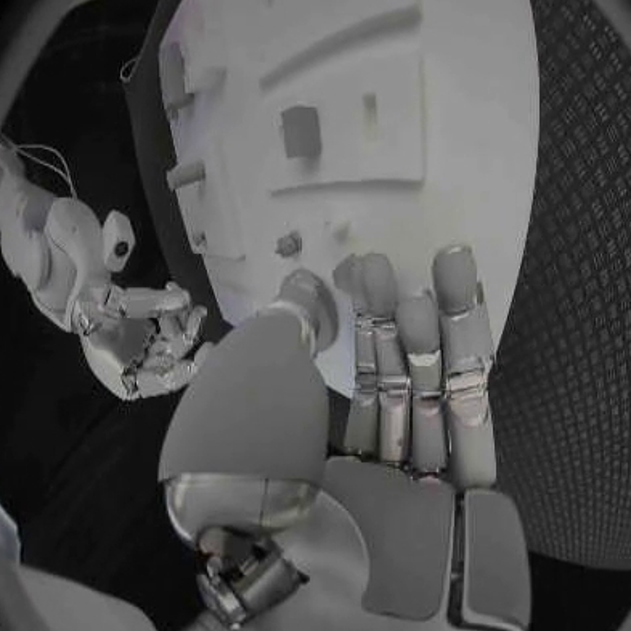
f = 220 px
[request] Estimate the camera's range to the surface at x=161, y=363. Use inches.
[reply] 7.6 in
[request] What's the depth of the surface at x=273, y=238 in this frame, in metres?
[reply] 0.193 m
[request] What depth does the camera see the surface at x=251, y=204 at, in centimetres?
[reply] 19.1 cm
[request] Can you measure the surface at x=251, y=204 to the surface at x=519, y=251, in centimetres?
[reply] 20.1 cm
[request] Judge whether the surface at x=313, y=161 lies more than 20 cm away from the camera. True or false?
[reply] False
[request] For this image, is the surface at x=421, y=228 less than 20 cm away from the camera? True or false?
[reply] True
